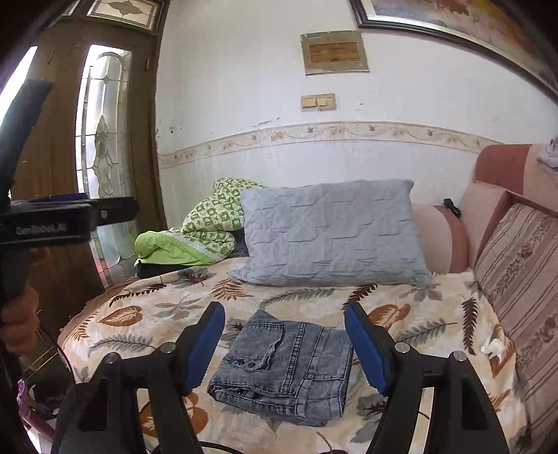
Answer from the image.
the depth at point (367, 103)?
80.2 cm.
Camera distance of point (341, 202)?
69.9 cm.
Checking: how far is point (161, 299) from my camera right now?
62.0 cm.
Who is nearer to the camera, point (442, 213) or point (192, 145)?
Point (442, 213).
